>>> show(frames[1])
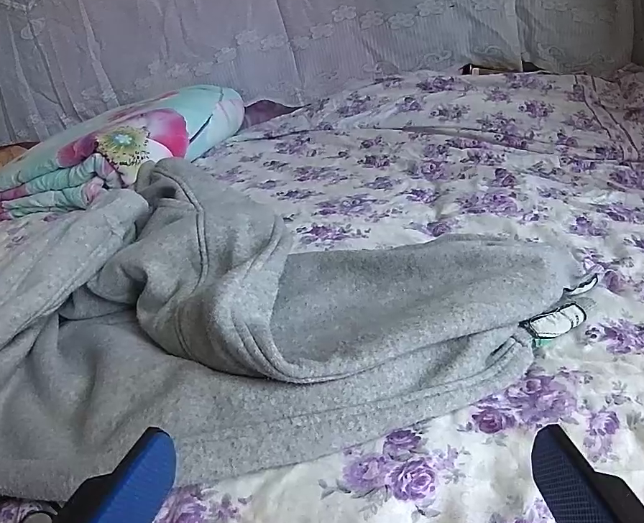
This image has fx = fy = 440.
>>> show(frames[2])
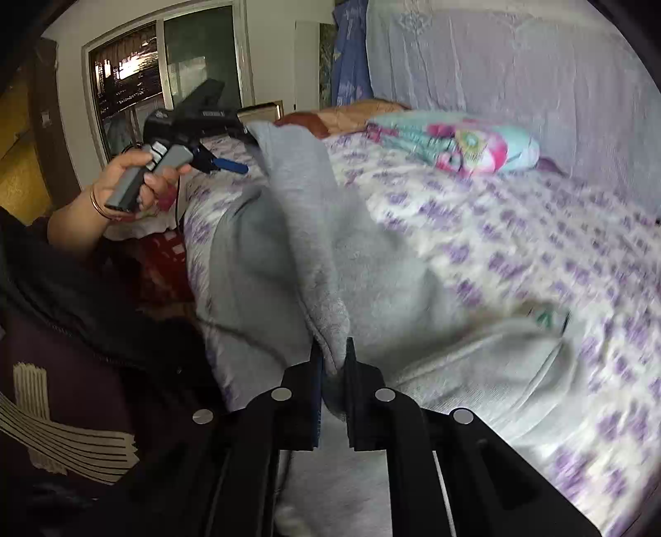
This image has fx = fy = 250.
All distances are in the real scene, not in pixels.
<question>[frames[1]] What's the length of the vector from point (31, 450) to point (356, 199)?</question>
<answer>418 millimetres</answer>
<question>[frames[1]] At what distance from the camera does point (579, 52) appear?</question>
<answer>690 millimetres</answer>
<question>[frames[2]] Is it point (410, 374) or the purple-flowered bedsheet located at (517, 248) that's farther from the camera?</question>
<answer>the purple-flowered bedsheet located at (517, 248)</answer>
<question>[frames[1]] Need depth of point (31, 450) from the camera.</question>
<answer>198 millimetres</answer>
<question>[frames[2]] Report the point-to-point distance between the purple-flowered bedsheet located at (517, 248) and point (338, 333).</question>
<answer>376 millimetres</answer>
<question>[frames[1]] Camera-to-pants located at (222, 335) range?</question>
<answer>210 millimetres</answer>
